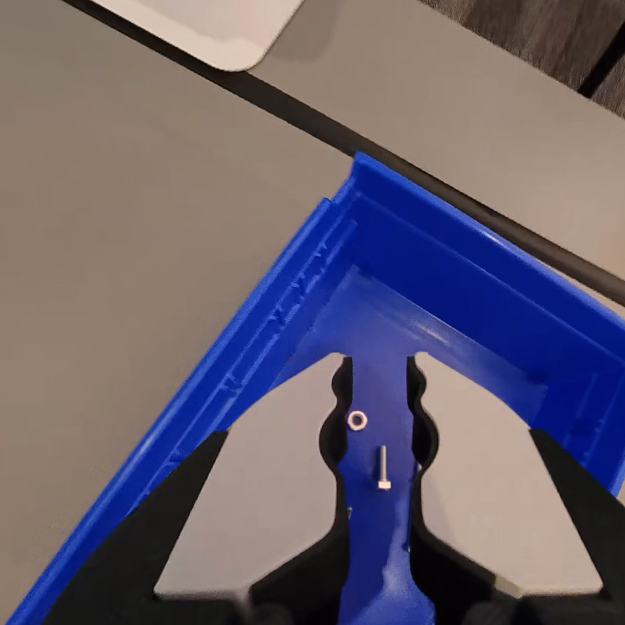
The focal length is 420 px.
Prompt: which is nearer, the blue bin at [481, 260] or the surface at [49, 209]
Response: blue bin at [481, 260]

Prompt: Of the two, the short bolt at [382, 468] and the surface at [205, 308], which is closest to the camera?
Response: short bolt at [382, 468]

Prompt: Depth of the surface at [365, 624] from the viewer? Measure in inches. Leave out the unit.
Response: 9.9

